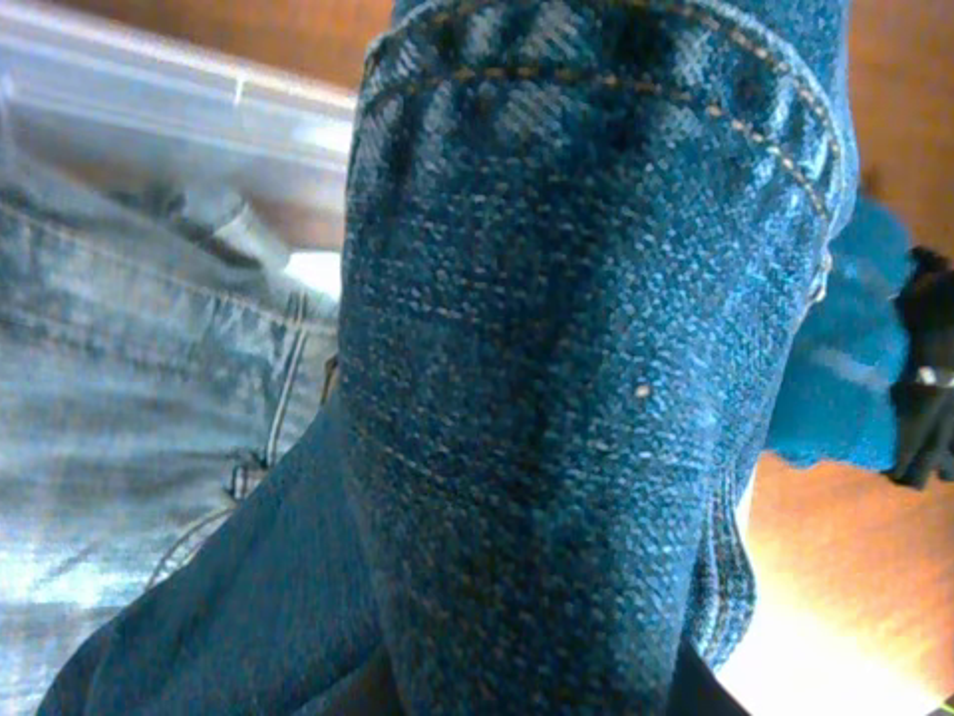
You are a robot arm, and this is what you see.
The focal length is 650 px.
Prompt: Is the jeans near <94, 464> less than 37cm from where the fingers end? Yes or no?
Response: yes

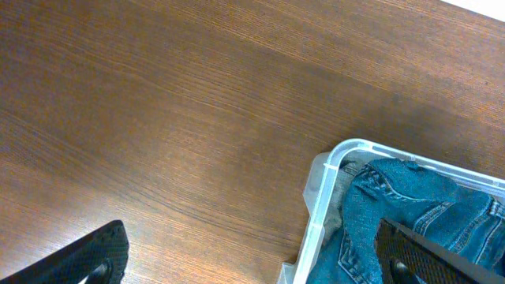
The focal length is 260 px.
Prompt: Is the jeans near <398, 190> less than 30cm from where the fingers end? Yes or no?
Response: yes

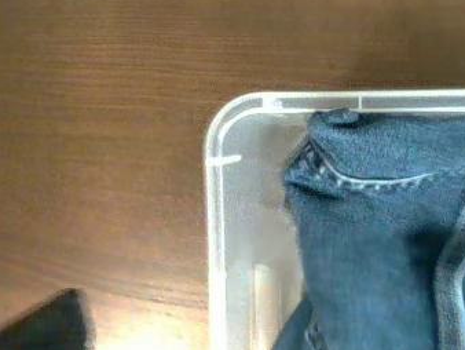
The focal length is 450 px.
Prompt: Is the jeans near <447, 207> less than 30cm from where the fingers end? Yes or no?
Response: yes

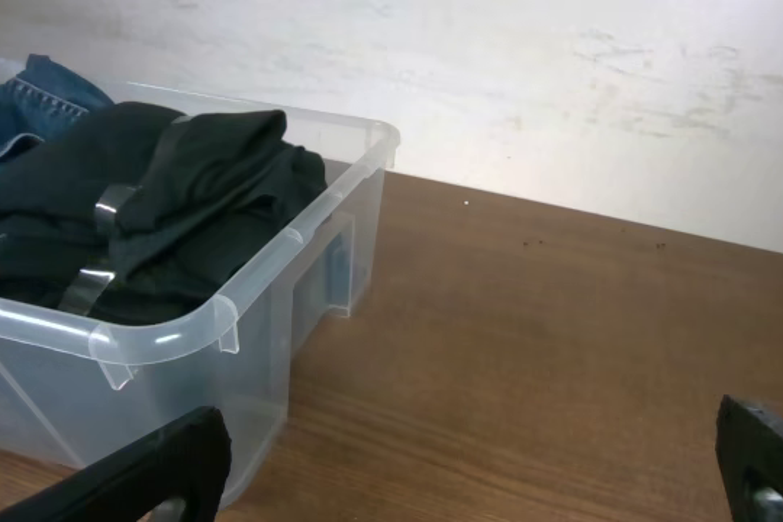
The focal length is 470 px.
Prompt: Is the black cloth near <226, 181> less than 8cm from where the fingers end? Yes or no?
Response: no

